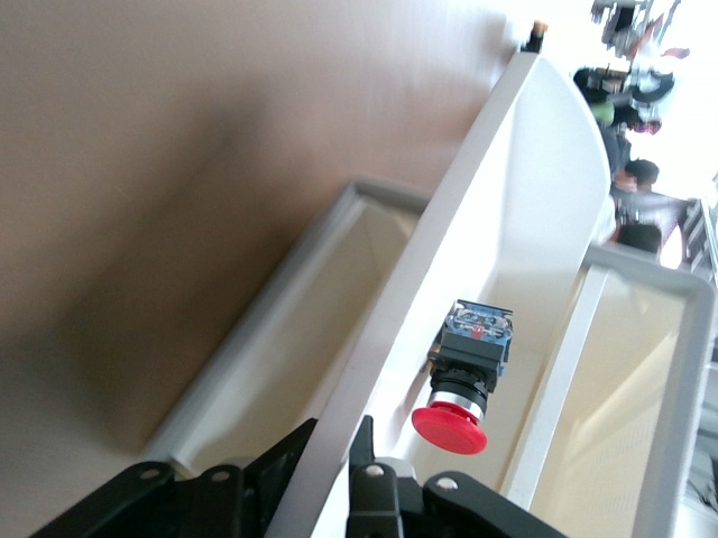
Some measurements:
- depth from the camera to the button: 0.211 m
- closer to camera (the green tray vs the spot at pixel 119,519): not in the image
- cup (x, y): not in frame
